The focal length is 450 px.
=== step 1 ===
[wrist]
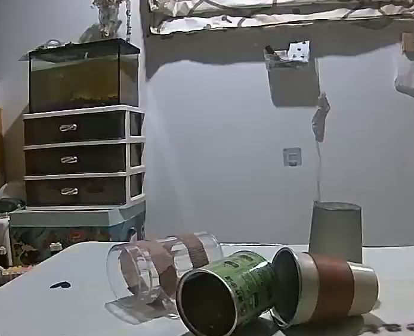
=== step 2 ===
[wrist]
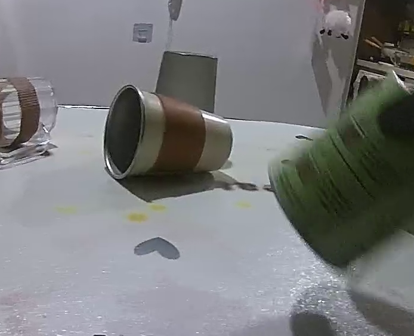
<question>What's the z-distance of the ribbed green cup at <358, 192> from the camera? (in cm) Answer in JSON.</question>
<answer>{"result_cm": 19}</answer>
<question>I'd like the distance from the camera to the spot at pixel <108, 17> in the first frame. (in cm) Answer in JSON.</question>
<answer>{"result_cm": 134}</answer>
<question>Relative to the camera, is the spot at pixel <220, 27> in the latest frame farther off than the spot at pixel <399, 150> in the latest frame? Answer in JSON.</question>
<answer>{"result": true}</answer>
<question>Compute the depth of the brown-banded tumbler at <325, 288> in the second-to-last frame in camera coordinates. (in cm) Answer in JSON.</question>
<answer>{"result_cm": 42}</answer>
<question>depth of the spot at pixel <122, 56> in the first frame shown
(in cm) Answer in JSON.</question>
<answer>{"result_cm": 128}</answer>
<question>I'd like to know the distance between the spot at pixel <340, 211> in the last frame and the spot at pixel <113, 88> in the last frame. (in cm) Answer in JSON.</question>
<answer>{"result_cm": 119}</answer>
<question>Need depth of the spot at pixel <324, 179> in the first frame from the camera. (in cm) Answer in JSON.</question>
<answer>{"result_cm": 136}</answer>
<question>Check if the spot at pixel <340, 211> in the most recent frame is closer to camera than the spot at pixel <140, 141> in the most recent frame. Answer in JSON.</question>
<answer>{"result": true}</answer>
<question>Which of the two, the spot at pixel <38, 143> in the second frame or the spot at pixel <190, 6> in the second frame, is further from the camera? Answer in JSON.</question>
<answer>{"result": "spot at pixel <190, 6> in the second frame"}</answer>
